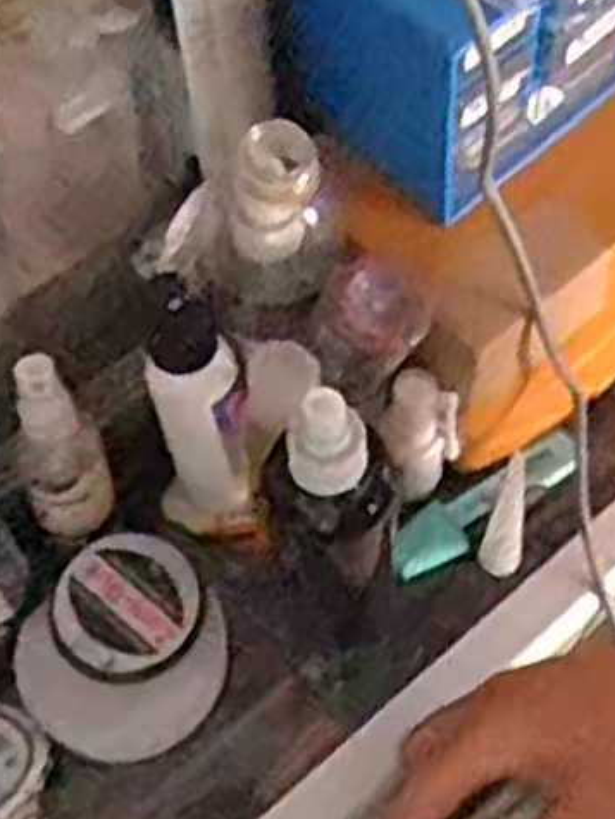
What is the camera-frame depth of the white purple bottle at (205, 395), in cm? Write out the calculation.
Opposite edges: (186, 298), (210, 518)
True size across the line of sight: about 9.3 cm
Apparent size = sqrt((210 - 186)^2 + (518 - 298)^2) = 221 px
Focal length: about 1330 px
Depth = focal length * true size / apparent size = 1330 * 9.3 / 221 = 56.0 cm
